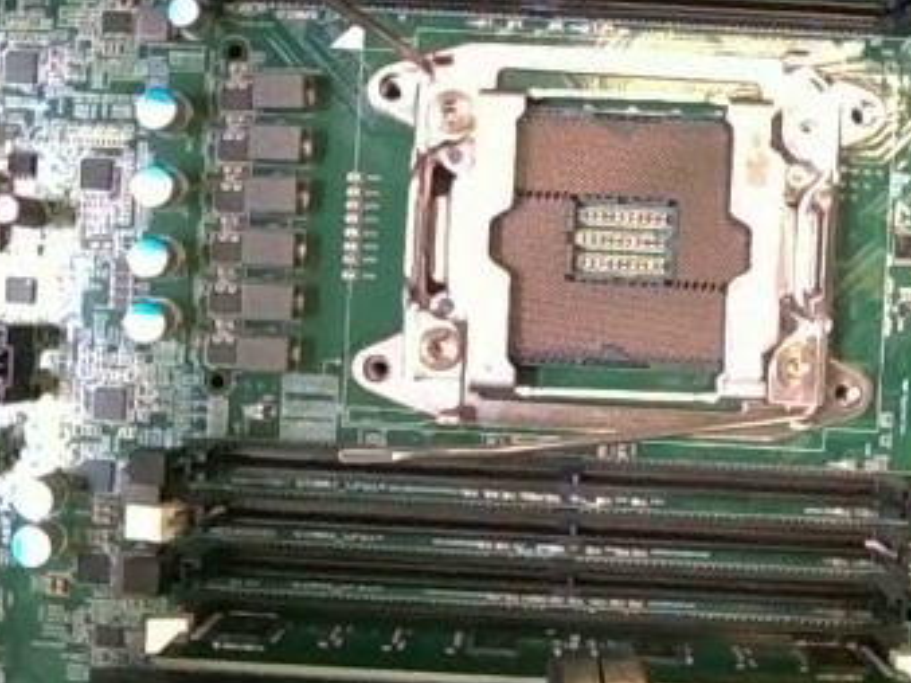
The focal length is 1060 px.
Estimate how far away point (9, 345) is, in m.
0.205
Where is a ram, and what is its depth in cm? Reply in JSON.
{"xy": [358, 668], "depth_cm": 19.0}
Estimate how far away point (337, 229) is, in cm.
21.4
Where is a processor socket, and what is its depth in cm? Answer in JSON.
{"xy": [622, 243], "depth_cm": 21.1}
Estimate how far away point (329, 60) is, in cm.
21.4
